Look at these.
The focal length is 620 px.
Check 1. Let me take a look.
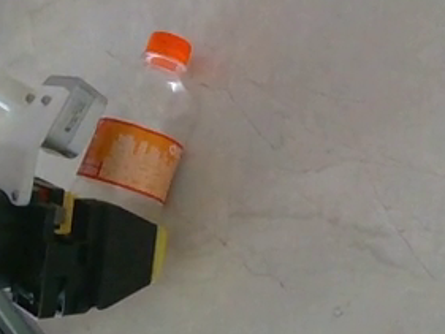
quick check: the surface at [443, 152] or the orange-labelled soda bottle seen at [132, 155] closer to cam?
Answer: surface at [443, 152]
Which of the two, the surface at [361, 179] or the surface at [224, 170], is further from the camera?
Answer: surface at [224, 170]
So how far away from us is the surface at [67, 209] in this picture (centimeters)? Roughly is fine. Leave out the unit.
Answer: 34
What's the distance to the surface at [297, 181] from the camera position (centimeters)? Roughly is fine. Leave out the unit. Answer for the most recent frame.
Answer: 37
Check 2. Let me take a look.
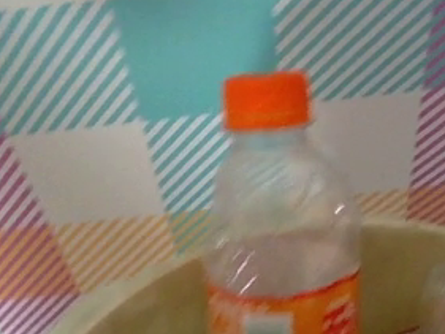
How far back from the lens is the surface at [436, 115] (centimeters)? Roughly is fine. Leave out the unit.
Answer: 40
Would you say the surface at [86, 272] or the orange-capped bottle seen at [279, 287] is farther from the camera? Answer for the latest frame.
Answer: surface at [86, 272]
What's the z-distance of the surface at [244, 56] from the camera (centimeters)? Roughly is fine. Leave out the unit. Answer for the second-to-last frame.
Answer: 41
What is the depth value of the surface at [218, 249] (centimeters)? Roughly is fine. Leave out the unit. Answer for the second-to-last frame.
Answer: 39
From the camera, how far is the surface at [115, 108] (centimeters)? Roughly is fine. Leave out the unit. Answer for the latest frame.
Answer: 38
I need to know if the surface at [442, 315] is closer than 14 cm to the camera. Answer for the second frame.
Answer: No.
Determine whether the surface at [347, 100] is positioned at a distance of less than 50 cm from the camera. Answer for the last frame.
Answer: Yes.
